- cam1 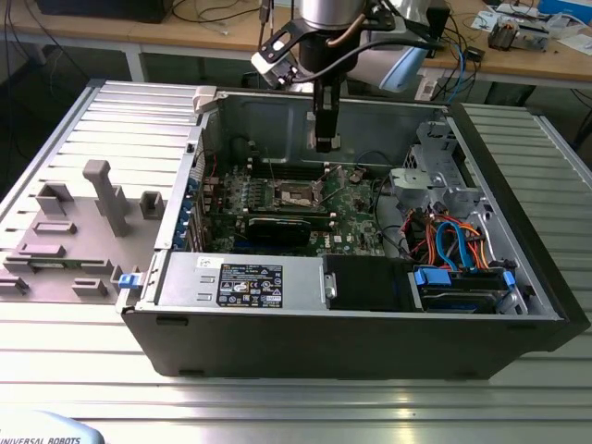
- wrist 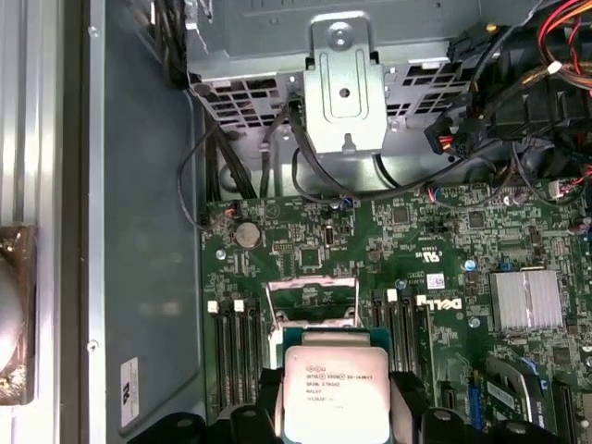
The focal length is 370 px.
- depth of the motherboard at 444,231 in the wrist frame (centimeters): 28.4
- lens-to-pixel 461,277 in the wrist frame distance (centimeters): 28.3
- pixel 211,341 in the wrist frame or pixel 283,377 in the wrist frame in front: pixel 283,377 in the wrist frame
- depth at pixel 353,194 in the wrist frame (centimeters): 26.8
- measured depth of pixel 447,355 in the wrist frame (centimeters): 27.9
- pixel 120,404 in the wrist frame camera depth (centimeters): 17.3
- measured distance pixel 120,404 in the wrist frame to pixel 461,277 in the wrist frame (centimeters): 24.4
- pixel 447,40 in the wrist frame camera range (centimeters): 21.8
